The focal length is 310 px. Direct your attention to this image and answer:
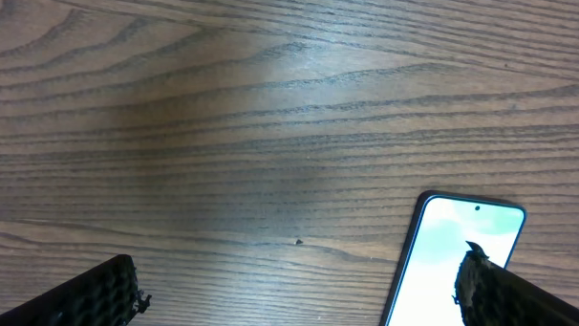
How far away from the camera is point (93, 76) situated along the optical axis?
0.166 metres

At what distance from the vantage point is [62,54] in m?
0.161

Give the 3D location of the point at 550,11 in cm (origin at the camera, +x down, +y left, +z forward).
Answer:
(-8.9, -15.5, 18.3)

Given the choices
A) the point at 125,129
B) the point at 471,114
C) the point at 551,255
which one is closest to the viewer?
the point at 125,129

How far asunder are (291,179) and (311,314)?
105mm

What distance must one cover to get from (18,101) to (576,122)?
0.340 metres

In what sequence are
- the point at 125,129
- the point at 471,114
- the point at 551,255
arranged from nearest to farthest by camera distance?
1. the point at 125,129
2. the point at 471,114
3. the point at 551,255

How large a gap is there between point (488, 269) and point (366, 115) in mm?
124

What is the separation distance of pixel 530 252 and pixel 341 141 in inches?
6.84

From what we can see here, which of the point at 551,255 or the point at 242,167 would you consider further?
the point at 551,255

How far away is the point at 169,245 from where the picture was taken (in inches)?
7.80

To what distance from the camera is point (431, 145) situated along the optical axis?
199 millimetres

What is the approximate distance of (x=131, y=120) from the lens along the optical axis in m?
0.174

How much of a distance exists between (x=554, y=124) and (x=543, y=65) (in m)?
0.041

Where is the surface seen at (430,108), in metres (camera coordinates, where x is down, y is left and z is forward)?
(-0.034, -0.087, 0.191)

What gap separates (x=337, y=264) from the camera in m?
0.216

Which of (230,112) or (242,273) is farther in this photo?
(242,273)

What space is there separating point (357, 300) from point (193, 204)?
0.449ft

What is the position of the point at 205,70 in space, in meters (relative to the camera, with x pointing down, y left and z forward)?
(-0.051, 0.046, 0.171)

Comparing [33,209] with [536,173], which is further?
[536,173]

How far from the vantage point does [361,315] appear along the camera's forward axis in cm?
23.1

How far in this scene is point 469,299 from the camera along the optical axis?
8.5cm

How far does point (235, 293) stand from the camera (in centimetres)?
21.3
